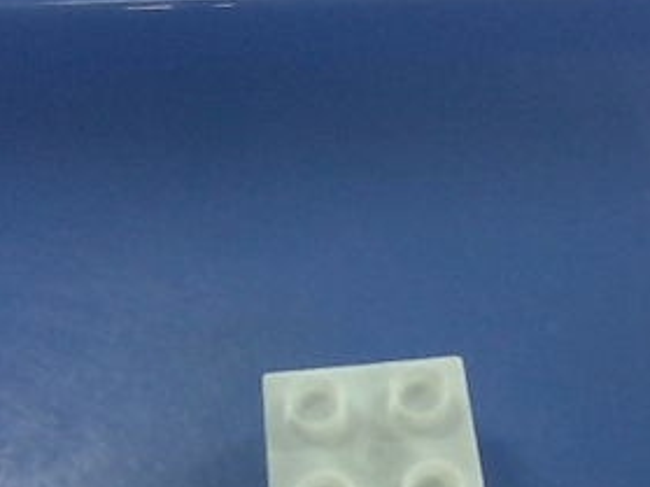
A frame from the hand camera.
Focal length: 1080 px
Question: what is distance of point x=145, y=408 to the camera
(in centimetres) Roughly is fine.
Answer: 19 centimetres, roughly.

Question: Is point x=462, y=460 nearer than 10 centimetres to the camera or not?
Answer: Nope.

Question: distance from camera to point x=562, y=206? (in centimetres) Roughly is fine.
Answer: Approximately 21 centimetres.

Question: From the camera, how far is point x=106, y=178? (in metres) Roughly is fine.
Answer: It's roughly 0.22 metres from the lens.

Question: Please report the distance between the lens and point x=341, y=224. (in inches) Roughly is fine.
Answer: I'd estimate 8 inches.

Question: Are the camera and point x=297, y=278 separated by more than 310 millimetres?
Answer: Nope.

